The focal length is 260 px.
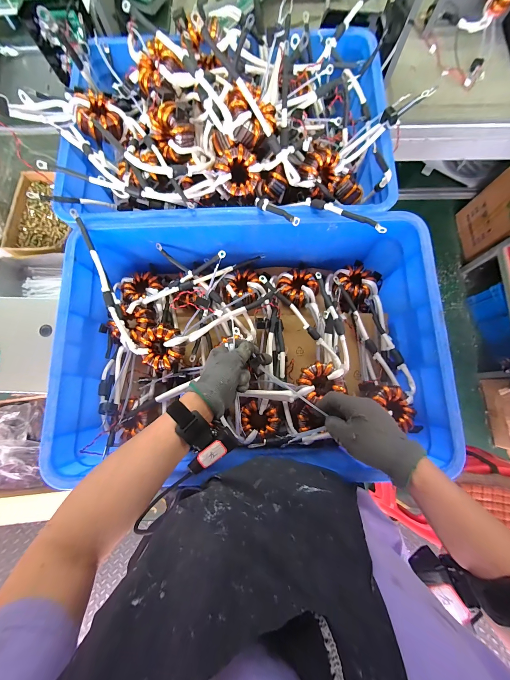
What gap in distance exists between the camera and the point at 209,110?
1.377 ft

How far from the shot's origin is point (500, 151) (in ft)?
2.615

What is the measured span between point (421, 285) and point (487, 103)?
744 millimetres

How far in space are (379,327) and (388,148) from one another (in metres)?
0.329

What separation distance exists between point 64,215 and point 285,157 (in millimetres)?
408

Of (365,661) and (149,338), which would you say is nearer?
(365,661)

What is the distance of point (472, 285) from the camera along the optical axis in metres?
1.480

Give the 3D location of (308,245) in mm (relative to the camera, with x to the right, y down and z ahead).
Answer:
(105, -185, 500)

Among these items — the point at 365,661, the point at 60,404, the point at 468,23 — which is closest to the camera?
the point at 365,661

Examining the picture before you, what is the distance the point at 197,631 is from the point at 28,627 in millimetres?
145

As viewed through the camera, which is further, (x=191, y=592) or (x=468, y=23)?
(x=468, y=23)

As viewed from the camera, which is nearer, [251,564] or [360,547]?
[251,564]

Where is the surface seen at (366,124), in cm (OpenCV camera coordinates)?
(21.2, -40.9, 48.7)

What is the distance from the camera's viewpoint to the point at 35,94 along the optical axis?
473mm

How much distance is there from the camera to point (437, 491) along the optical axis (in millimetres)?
267

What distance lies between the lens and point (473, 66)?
2.399 ft

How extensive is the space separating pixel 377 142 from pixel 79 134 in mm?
566

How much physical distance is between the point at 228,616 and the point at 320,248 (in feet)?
1.718

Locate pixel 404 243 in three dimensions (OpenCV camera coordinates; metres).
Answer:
(0.272, -0.174, 0.466)

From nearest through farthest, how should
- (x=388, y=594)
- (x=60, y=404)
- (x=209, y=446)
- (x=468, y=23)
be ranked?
(x=388, y=594) → (x=209, y=446) → (x=60, y=404) → (x=468, y=23)

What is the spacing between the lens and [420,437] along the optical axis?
1.438 feet

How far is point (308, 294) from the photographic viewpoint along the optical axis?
1.637 feet

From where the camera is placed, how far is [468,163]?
4.917ft
